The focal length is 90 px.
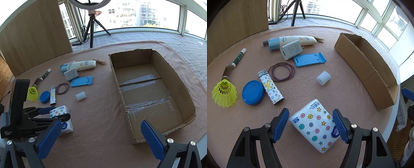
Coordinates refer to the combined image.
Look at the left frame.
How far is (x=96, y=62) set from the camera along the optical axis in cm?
38.3

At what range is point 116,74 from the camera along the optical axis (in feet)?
1.020

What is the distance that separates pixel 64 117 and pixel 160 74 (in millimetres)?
317

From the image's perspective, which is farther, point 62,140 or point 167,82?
point 167,82

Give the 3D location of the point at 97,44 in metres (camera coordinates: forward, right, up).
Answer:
(0.506, -0.035, 0.227)

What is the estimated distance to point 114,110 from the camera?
0.237 m

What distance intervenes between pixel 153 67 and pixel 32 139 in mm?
371

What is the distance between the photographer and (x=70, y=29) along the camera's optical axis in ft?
1.758

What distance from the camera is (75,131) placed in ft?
0.700

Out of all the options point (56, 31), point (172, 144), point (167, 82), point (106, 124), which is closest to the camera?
point (172, 144)

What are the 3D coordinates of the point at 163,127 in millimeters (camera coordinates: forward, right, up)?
(177, 149, -103)

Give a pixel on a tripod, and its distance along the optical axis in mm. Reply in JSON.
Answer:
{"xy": [91, 28], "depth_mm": 446}

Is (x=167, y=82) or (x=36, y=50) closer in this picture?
(x=167, y=82)

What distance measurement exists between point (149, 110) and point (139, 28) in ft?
2.100

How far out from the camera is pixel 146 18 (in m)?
0.542

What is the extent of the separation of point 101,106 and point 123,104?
87 mm

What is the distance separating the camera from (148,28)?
1.941 feet

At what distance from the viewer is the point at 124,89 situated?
27.0cm
